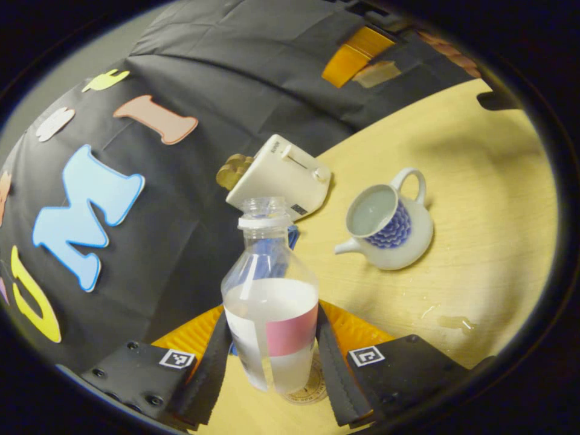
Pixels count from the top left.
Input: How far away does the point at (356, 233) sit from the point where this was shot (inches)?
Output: It's 6.3 inches away.
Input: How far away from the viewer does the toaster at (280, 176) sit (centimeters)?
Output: Estimated at 32.8 centimeters.
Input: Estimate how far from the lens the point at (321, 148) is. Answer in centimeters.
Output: About 59.5 centimeters from the camera.
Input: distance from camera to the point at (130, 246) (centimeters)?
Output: It's roughly 34.2 centimeters from the lens.
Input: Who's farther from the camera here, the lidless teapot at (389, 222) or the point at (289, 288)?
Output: Farther: the lidless teapot at (389, 222)
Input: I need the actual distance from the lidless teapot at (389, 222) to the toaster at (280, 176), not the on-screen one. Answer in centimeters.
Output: ~23.0 centimeters
